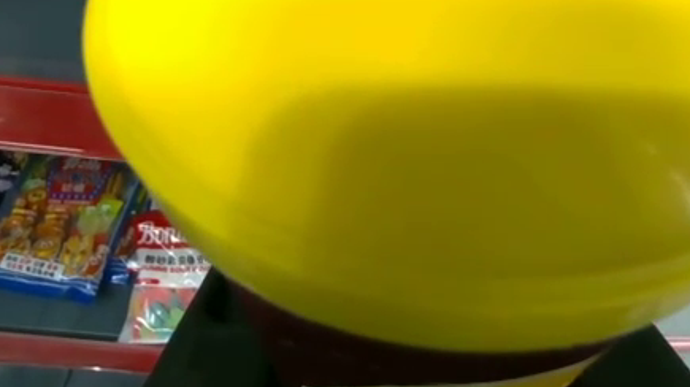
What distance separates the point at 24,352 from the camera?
approx. 62.0 centimetres
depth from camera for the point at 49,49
approx. 28.3 centimetres
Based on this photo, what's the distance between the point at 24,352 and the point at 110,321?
approx. 10.8 centimetres
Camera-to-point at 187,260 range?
approx. 62.8 centimetres
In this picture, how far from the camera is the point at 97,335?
approx. 60.8 centimetres
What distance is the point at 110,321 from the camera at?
approx. 61.5 centimetres
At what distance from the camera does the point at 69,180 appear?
approx. 68.6 centimetres
